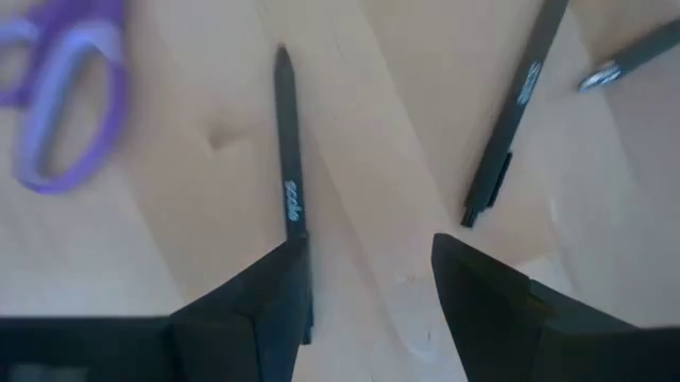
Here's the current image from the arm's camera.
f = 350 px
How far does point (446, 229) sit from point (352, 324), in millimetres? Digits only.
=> 69
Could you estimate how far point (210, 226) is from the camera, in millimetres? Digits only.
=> 175
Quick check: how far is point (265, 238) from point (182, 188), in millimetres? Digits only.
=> 48
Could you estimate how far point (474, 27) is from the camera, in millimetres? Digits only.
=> 167
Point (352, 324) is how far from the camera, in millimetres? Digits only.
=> 181
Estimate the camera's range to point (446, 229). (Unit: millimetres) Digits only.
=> 177
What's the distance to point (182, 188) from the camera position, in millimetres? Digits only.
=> 173
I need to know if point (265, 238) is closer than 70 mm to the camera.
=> No
